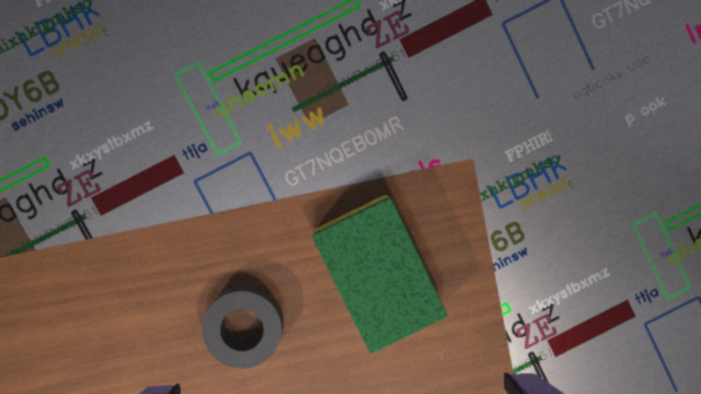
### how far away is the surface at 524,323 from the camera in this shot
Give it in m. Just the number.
0.434

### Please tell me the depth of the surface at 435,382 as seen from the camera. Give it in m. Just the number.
0.435

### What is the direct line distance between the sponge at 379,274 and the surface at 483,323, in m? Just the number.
0.100

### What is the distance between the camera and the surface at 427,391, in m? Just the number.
0.436

